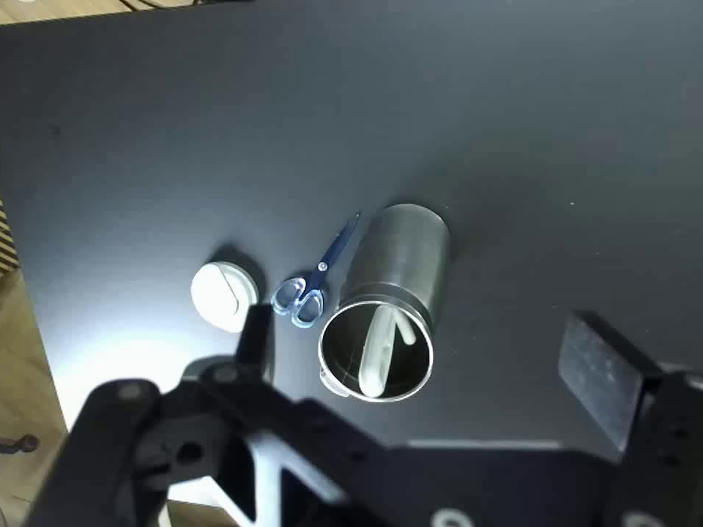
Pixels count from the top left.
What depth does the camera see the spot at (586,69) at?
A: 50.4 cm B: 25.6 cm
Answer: A
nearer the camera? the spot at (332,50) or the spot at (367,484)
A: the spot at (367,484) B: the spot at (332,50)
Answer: A
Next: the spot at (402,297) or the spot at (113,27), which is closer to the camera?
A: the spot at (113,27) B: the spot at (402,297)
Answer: B
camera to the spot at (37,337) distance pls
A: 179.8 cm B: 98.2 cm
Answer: A
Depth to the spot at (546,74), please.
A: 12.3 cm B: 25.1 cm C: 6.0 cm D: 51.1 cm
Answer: D
